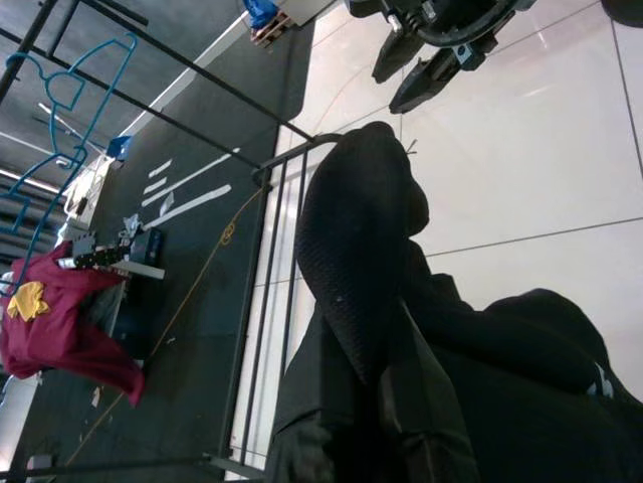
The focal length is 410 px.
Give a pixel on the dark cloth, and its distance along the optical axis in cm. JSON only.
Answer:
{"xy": [403, 342], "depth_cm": 6.7}

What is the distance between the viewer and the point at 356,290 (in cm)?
6.5

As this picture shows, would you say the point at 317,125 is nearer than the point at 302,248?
No

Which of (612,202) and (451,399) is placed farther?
(612,202)

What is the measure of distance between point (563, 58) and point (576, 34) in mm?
59

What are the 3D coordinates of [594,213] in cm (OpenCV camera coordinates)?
(51.1, -5.3, 77.3)

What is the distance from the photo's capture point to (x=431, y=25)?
0.24m

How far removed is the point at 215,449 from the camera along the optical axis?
127.8cm

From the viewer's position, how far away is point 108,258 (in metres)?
1.60

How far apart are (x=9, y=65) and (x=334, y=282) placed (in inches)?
41.79

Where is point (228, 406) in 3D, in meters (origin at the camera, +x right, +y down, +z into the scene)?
(-0.308, 0.520, 1.286)

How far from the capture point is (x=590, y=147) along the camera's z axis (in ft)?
2.68

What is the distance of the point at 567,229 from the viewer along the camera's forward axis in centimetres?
79.5

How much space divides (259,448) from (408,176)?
125.0 cm

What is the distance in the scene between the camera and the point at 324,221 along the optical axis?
0.07 meters

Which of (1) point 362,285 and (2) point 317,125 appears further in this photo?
(2) point 317,125

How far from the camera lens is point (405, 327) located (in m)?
0.07
